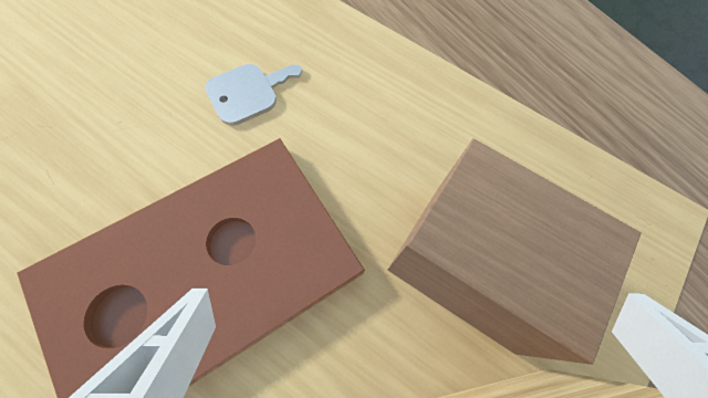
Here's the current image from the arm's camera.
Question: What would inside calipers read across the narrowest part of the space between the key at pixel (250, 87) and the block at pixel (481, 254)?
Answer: ~8.5cm

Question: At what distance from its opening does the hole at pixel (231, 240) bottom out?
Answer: ~0.5cm

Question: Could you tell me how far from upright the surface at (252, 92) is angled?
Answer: ~90 deg

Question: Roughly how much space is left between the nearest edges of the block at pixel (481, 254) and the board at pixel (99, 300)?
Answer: ~0.9cm

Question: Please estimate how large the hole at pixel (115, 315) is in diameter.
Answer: ~2.2cm

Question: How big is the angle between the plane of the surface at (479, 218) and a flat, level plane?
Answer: ~0 deg

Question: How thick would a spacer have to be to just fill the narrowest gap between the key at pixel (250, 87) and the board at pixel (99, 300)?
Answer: ~2.0cm

